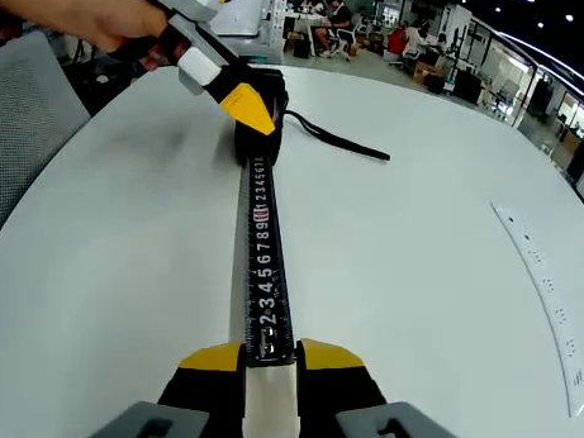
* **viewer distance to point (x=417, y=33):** 375 cm
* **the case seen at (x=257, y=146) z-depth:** 24 cm
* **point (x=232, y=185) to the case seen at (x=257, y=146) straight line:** 4 cm
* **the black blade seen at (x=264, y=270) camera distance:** 15 cm
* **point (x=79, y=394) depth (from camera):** 9 cm
